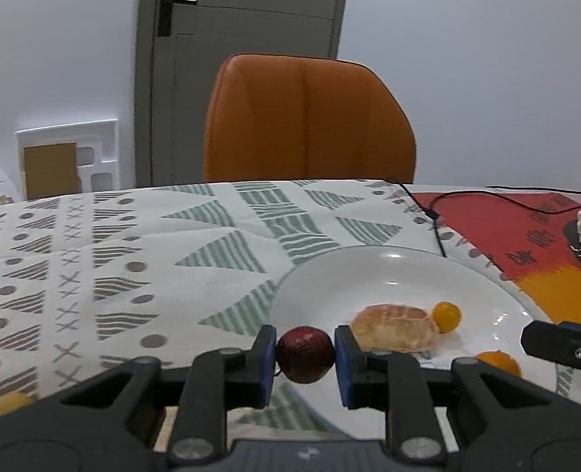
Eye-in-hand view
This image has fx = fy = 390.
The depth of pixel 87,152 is 1.45 meters.
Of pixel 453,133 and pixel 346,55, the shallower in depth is pixel 453,133.
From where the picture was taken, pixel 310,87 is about 0.78 meters away.
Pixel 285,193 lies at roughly 0.49 meters from the camera.
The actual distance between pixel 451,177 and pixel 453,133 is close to 0.14 meters.
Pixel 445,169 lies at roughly 1.14 meters from the camera.
